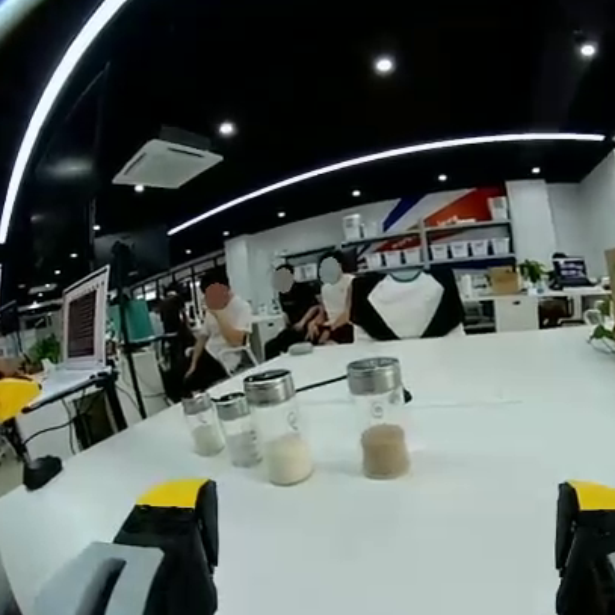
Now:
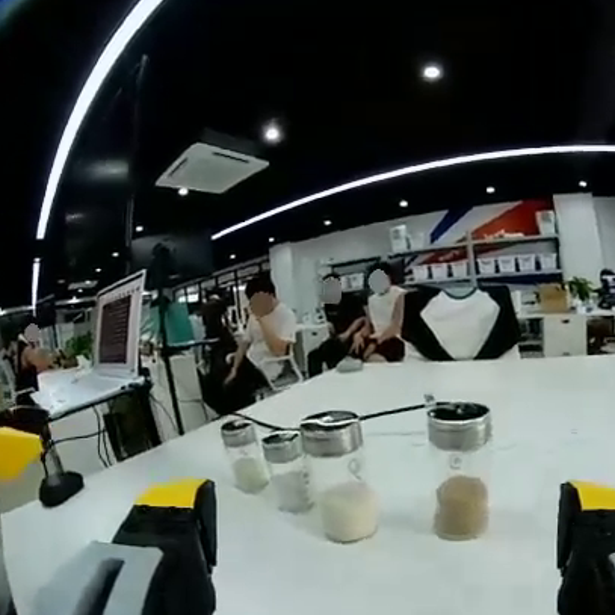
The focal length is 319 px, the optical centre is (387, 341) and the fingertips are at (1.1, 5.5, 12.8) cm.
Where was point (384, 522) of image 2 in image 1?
[321, 467]
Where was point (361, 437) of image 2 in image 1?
[294, 387]
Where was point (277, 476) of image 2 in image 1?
[230, 437]
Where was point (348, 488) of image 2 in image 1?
[286, 439]
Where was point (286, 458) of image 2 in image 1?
[235, 415]
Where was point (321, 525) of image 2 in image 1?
[267, 473]
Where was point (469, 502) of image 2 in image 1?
[388, 445]
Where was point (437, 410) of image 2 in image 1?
[356, 363]
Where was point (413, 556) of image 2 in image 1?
[344, 494]
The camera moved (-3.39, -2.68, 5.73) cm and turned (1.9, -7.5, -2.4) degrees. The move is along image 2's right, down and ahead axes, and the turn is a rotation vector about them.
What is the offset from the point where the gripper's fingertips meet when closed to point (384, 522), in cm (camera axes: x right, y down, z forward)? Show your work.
Match in image 1: (321, 467)
Lens distortion: too large to triangulate
Depth by eye ≈ 28.9 cm
Right of the camera ≈ -0.3 cm
Down from the camera ≈ 18.4 cm
Offset = (right, down, depth) - fingertips = (-0.3, 18.4, 28.9) - (1.1, 5.5, 12.8) = (-1.4, 12.9, 16.1) cm
If I closed now, would that point be between the fingertips? no
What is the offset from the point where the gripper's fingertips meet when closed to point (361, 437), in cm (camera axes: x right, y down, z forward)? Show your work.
Match in image 1: (294, 387)
Lens distortion: small
Without the rotation = (294, 387) rotated by (-1.9, 7.5, 2.4) degrees = (336, 393)
Disparity in y = 393 - 437 = -44 px
Pixels from centre = 393 - 341 = 52 px
Depth = (focal length * move down - pixels from centre * move ahead) / disparity = (319 * (-2.68) - 52 * 5.73) / (-44) = (-854.92 - 297.96) / (-44) = -1152.88 / (-44) = 26.2 cm
Right of the camera ≈ -2.1 cm
Down from the camera ≈ 8.1 cm
Offset = (right, down, depth) - fingertips = (-2.1, 8.1, 26.2) - (1.1, 5.5, 12.8) = (-3.2, 2.6, 13.4) cm
If I closed now, would that point be between the fingertips? no
